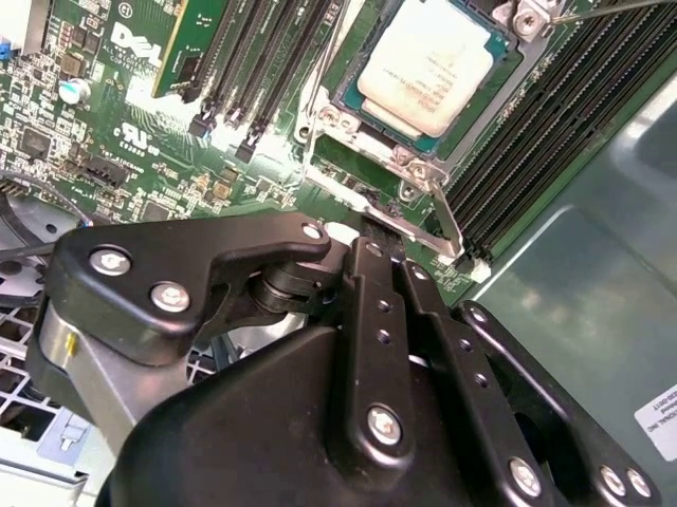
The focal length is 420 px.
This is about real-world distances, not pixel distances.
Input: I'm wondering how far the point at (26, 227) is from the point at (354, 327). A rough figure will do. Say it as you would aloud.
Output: twenty-one centimetres
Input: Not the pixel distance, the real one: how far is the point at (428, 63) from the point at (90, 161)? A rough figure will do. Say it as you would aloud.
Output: fifteen centimetres
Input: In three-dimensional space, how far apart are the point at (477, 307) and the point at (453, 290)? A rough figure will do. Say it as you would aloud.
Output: eleven centimetres
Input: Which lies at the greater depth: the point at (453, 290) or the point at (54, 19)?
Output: the point at (453, 290)
